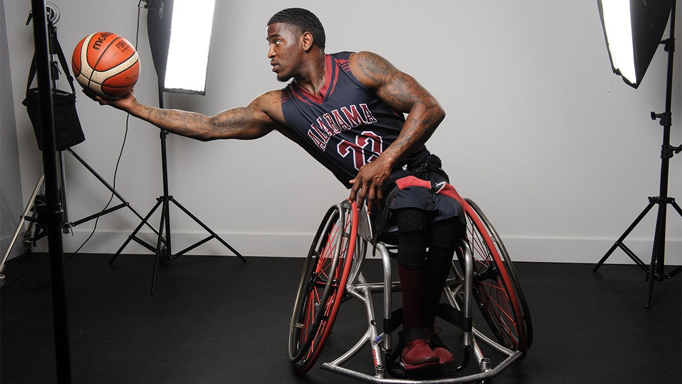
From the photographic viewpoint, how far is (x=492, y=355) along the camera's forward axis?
2219 millimetres

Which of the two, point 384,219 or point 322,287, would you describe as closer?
point 384,219

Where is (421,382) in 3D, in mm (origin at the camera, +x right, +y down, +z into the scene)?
(245, 578, 1719)

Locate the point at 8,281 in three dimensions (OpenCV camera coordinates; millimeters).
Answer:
(-1814, 490, 3080)

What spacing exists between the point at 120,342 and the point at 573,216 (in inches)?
102

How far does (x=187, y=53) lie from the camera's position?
3.08 metres

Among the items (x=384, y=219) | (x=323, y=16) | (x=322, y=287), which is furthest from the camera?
(x=323, y=16)

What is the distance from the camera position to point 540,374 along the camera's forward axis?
2045mm

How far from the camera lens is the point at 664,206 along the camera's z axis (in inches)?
110

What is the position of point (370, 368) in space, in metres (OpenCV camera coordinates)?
(0.11, 0.65, 2.09)

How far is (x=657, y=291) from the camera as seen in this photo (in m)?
2.88

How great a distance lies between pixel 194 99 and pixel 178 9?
623mm

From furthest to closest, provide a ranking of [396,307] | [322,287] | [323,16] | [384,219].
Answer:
[323,16]
[396,307]
[322,287]
[384,219]

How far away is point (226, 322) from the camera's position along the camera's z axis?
2553mm

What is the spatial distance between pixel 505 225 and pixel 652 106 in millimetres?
1071

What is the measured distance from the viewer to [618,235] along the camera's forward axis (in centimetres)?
339

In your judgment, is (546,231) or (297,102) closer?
(297,102)

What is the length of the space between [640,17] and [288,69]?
1653 mm

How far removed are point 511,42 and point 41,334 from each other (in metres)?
2.85

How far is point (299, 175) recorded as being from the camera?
351 centimetres

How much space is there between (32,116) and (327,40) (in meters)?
1.72

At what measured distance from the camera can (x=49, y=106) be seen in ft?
3.50

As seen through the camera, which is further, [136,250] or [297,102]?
[136,250]
